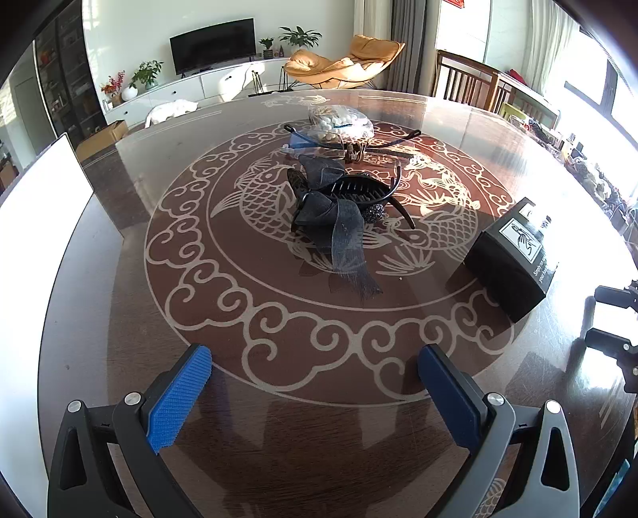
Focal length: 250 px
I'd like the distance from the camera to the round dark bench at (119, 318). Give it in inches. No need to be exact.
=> 5
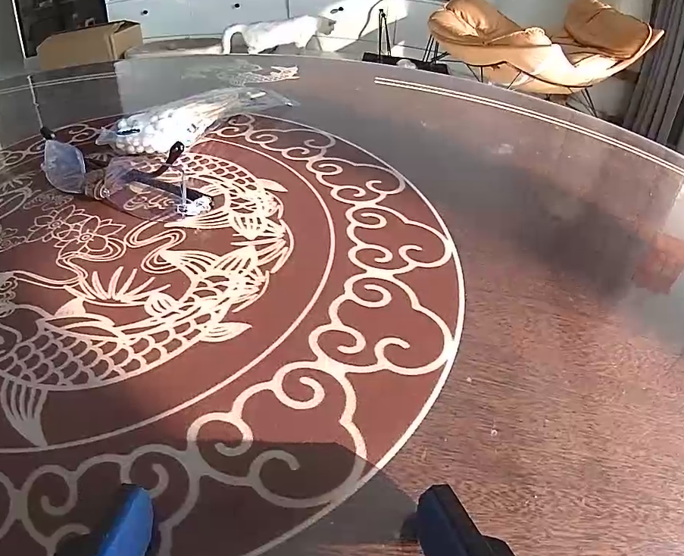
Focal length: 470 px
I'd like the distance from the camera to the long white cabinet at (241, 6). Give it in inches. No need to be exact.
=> 96
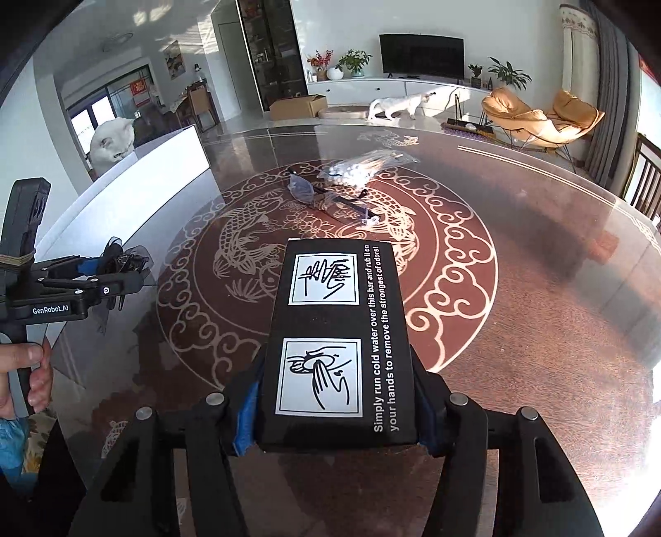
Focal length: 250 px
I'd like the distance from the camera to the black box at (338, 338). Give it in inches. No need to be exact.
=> 4
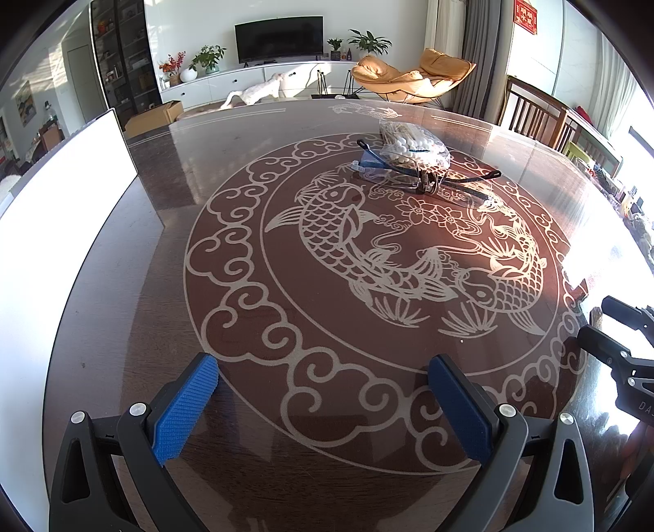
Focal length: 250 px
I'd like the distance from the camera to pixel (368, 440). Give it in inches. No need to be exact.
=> 4
